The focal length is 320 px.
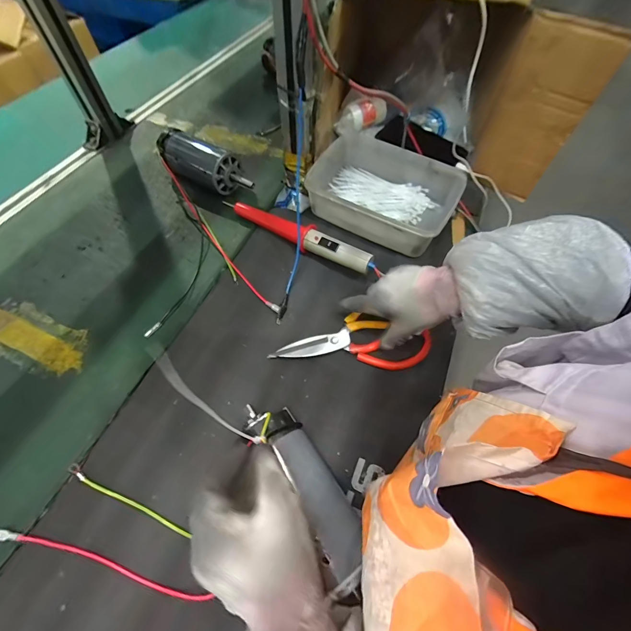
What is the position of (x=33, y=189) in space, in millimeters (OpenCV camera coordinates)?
(-504, -225, 565)

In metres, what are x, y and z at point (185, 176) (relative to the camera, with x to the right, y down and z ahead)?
(-0.233, -0.250, 0.569)

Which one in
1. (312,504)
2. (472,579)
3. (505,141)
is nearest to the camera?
(472,579)

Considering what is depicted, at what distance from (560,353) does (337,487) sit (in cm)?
23.4

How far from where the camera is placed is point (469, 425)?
23.4cm

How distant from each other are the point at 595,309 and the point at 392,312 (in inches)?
6.87

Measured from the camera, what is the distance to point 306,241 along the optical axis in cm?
46.8

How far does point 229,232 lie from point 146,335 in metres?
0.21

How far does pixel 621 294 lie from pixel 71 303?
25.02 inches

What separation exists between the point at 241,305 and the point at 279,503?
0.912 feet

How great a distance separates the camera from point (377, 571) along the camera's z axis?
19.6 centimetres

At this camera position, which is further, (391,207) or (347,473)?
(391,207)

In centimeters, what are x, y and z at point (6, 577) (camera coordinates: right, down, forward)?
(-28.3, 24.0, 29.0)

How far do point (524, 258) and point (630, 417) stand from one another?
0.509ft

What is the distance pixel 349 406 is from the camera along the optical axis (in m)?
0.38

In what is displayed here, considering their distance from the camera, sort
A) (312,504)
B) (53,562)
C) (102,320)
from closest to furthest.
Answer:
(312,504)
(53,562)
(102,320)

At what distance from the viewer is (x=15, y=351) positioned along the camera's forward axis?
1.366 ft

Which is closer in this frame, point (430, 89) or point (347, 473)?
point (347, 473)

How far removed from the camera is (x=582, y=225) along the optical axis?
11.36 inches

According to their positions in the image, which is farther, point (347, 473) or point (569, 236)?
point (347, 473)

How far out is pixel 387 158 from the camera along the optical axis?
0.53m

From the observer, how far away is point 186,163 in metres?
0.55

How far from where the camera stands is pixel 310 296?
44.5cm
